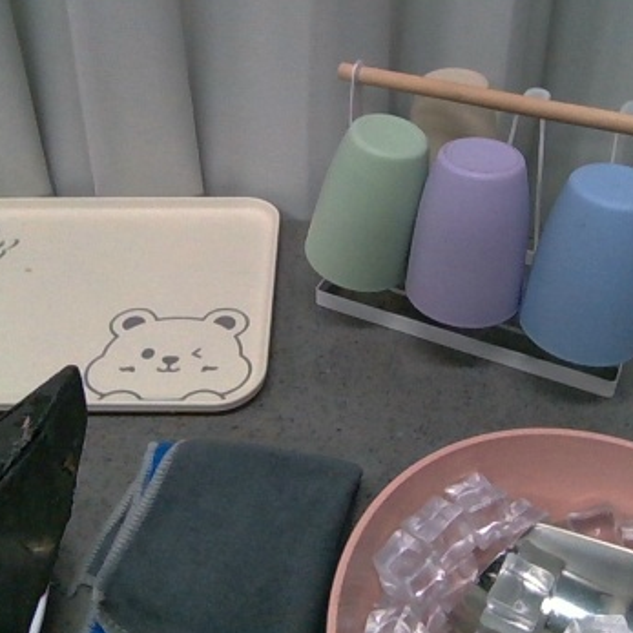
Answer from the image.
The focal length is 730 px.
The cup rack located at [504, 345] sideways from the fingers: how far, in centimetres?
12.9 centimetres to the right.
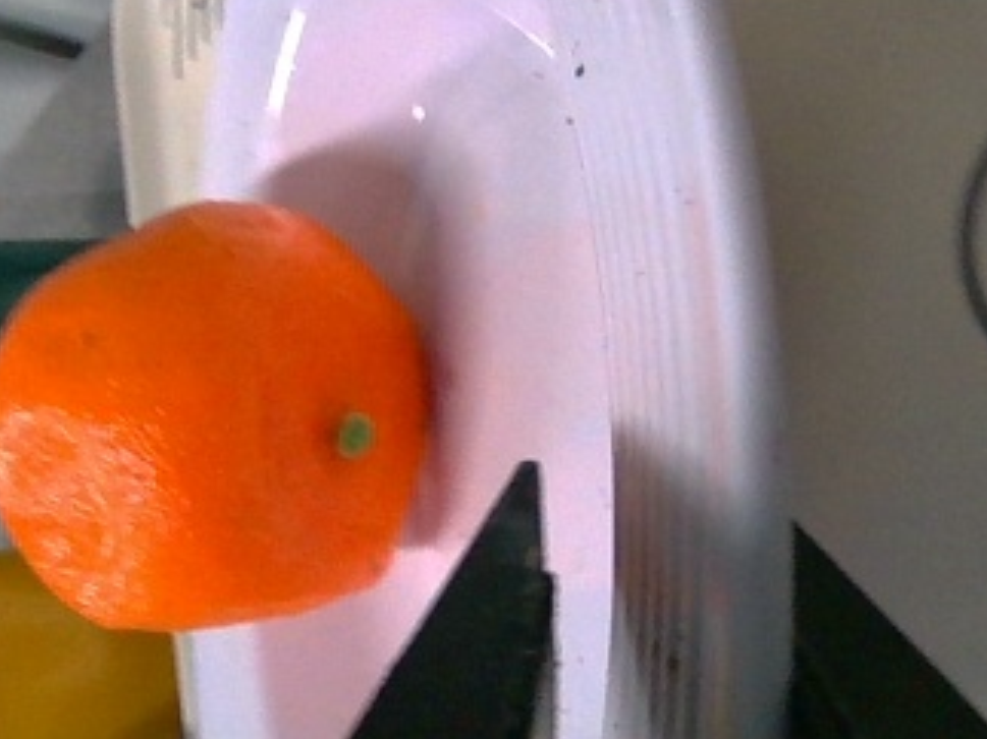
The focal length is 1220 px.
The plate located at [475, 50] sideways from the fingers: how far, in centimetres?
1.2 centimetres to the left.
